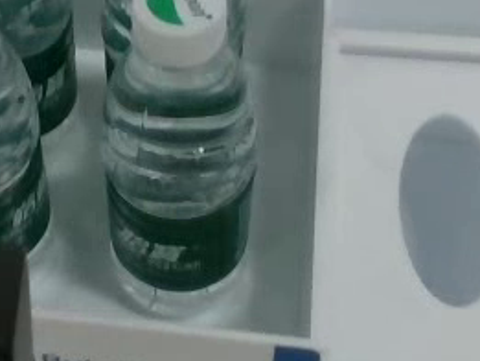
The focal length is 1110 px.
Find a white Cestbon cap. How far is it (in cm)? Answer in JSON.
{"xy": [181, 2], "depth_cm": 36.4}
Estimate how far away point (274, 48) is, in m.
0.568
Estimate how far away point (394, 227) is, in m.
0.440
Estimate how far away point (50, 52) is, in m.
0.480
